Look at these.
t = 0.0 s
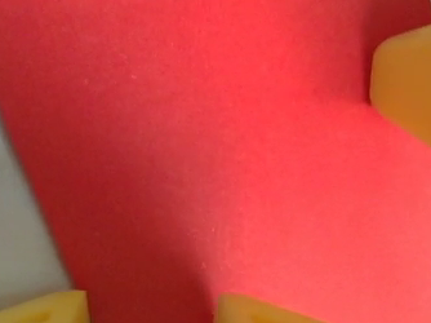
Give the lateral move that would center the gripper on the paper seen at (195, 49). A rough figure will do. 8 millimeters to the right
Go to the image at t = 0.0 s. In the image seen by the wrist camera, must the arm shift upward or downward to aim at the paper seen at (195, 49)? up
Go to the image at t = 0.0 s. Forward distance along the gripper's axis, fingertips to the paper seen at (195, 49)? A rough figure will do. 24 millimeters
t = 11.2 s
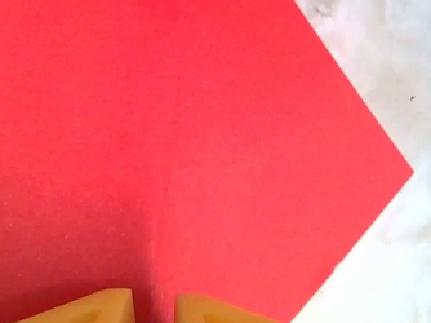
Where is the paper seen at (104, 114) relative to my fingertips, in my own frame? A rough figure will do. 9 millimeters to the left; 32 millimeters up; 19 millimeters forward
